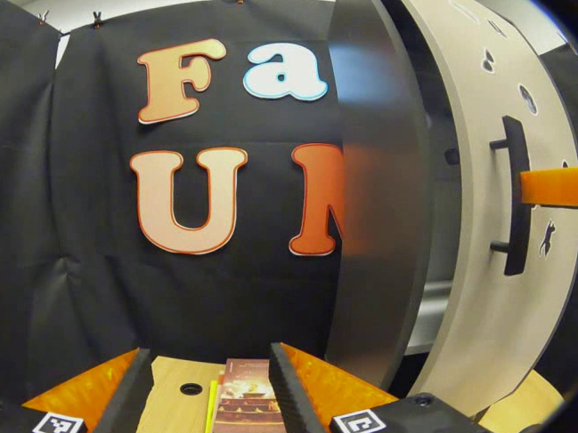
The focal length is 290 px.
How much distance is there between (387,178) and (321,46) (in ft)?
2.128

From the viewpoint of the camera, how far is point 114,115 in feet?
2.259

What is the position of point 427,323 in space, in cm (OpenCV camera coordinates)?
(20.1, 15.7, 33.3)

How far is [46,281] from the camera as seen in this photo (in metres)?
0.563

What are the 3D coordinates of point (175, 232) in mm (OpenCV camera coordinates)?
(-302, 50, 719)

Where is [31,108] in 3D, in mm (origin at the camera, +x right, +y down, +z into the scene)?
(-718, -384, 518)

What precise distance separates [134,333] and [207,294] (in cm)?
31.7

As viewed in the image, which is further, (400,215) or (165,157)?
(165,157)

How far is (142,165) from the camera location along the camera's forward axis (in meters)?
0.694

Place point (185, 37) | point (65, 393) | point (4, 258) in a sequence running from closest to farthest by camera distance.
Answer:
point (65, 393) < point (4, 258) < point (185, 37)

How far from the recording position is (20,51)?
410 mm

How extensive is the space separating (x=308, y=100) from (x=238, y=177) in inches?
12.31

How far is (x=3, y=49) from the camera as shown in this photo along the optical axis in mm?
336

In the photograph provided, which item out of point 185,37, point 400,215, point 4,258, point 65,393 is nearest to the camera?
point 65,393

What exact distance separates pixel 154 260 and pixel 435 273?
722 mm

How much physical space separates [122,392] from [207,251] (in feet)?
2.182

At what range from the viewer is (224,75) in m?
0.709

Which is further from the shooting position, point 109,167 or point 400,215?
point 109,167

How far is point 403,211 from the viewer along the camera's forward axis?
30.9cm

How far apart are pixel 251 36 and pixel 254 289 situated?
2.815ft

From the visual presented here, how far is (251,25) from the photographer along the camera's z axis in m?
0.717

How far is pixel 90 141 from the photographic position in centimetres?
66.9
